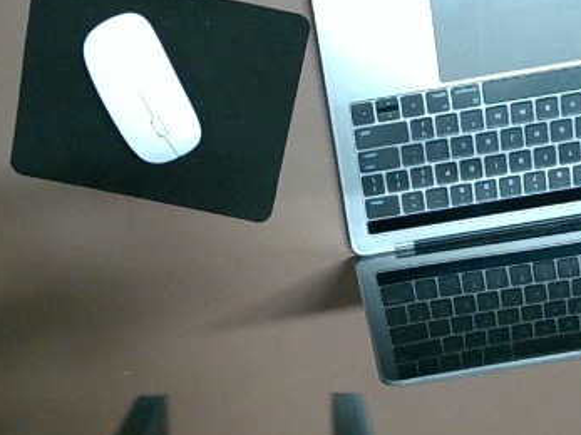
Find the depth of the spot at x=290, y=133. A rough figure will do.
approx. 0.49 m
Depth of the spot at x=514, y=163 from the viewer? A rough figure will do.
approx. 0.49 m
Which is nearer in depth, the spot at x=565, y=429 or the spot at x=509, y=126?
the spot at x=509, y=126
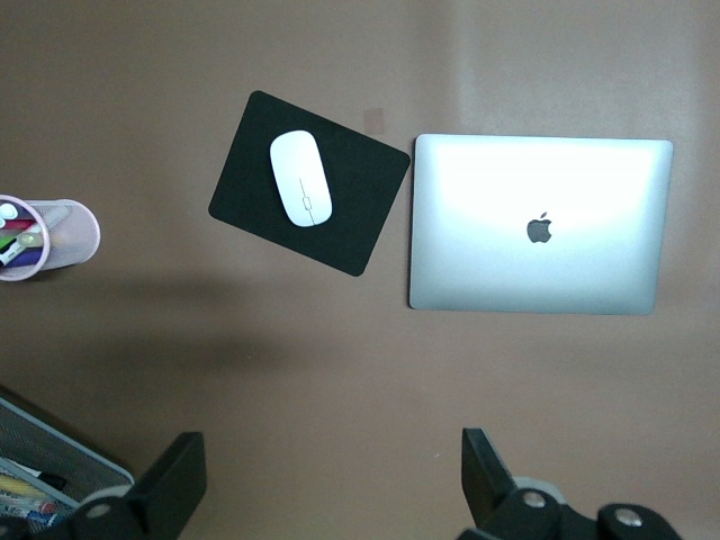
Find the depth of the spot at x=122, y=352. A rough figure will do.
approx. 0.57 m
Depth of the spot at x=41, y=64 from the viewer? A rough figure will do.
approx. 0.51 m
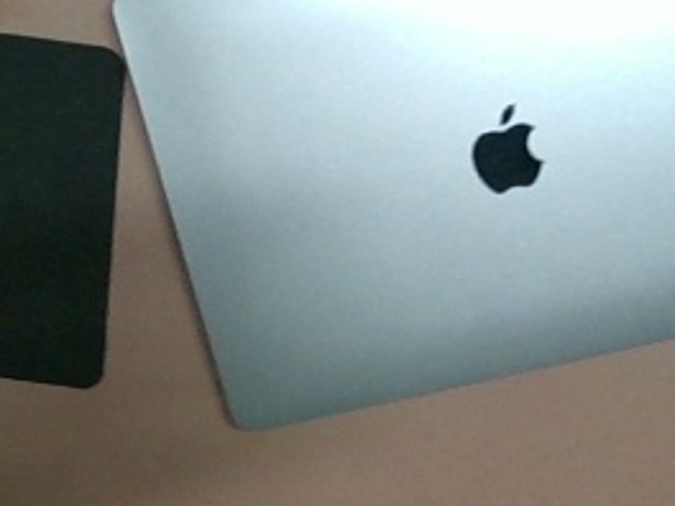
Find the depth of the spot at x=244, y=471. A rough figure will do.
approx. 0.49 m
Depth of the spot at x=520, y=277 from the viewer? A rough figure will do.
approx. 0.47 m
